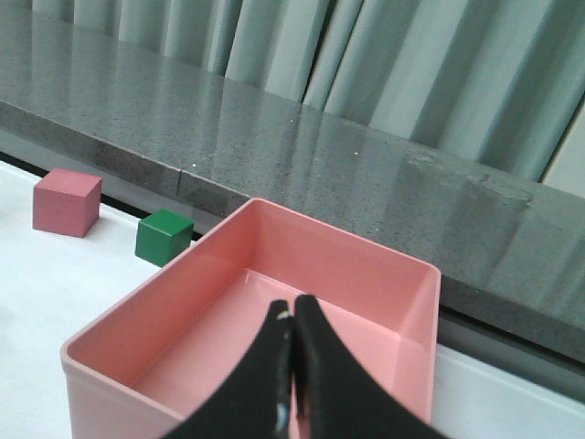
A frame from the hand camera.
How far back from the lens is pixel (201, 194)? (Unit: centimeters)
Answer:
Approximately 59.4cm
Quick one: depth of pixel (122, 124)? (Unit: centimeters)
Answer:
Approximately 68.9cm
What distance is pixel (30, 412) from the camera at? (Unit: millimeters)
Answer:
Approximately 353mm
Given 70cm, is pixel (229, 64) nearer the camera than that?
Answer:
No
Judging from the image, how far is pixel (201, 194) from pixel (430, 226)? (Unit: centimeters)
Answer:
Approximately 32.7cm
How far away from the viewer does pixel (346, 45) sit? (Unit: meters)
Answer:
Approximately 1.112m
